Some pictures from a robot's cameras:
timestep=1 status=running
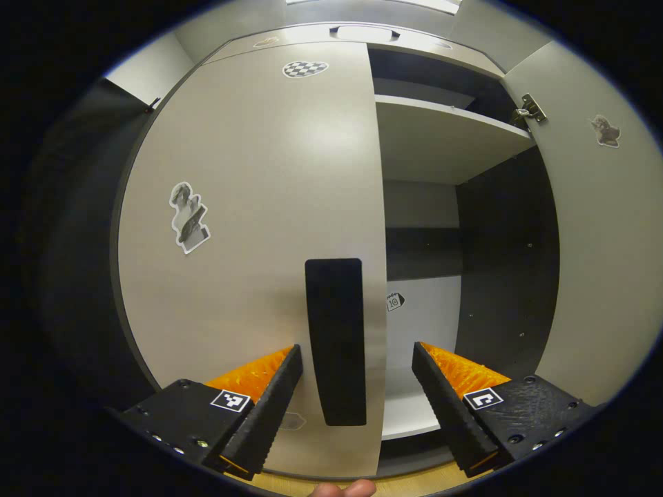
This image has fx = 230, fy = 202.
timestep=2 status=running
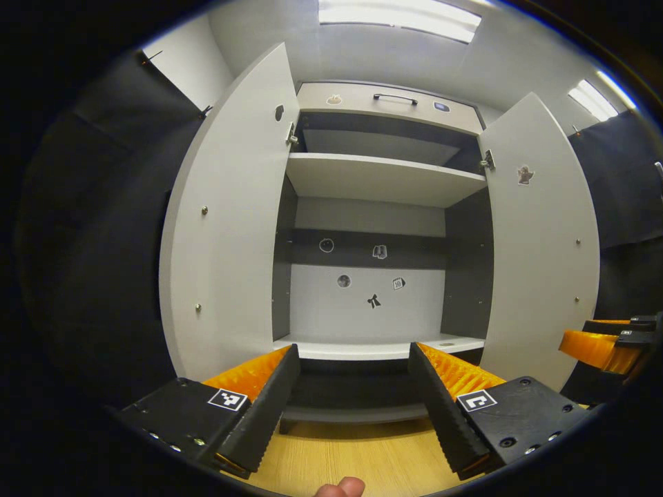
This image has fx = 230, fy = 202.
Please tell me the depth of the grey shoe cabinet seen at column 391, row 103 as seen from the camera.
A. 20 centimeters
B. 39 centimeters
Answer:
B
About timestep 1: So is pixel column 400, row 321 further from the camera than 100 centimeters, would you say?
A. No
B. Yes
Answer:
A
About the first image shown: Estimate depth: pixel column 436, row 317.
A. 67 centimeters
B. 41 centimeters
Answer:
B
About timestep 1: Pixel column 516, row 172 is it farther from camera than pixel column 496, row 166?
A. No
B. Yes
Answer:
A
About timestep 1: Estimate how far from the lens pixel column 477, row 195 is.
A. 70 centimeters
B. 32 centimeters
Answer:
B
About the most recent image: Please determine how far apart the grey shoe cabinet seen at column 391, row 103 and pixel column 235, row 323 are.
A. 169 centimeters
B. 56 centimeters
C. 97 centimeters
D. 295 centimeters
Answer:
B
